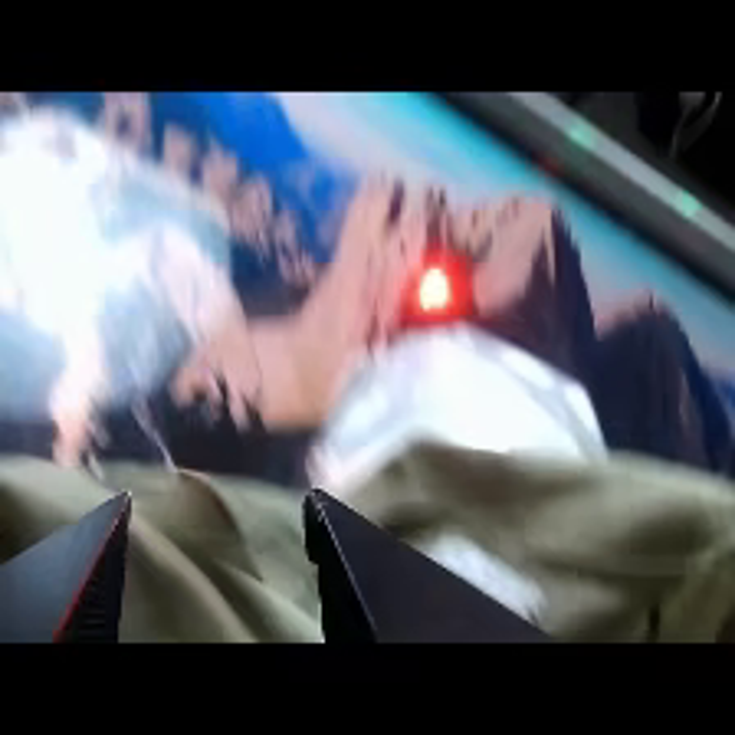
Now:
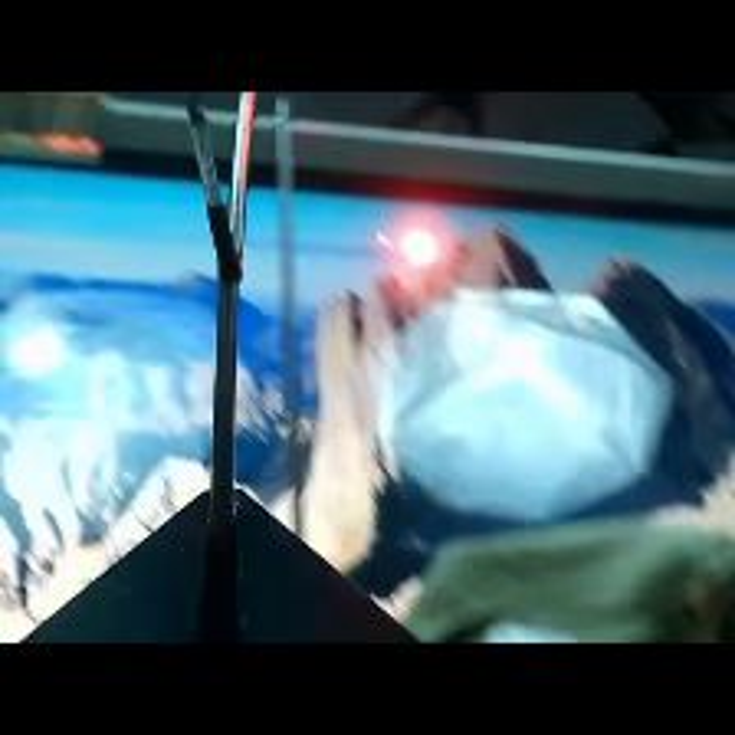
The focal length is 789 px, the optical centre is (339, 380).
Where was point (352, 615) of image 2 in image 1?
on the gripper
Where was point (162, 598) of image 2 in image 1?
on the gripper
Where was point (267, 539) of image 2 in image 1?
on the gripper
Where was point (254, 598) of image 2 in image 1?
on the gripper
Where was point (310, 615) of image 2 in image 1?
on the gripper
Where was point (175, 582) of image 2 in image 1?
on the gripper
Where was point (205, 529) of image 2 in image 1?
on the gripper
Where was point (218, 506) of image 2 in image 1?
on the gripper
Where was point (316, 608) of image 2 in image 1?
on the gripper
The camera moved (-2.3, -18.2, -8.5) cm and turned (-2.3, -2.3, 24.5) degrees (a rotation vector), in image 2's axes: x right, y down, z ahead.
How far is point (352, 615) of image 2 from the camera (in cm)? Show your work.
Same point in image 1: it moves with the camera, so can't triangulate
Estimated depth: about 10.6 cm
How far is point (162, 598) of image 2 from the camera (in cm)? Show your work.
Same point in image 1: it moves with the camera, so can't triangulate
Estimated depth: about 11.0 cm
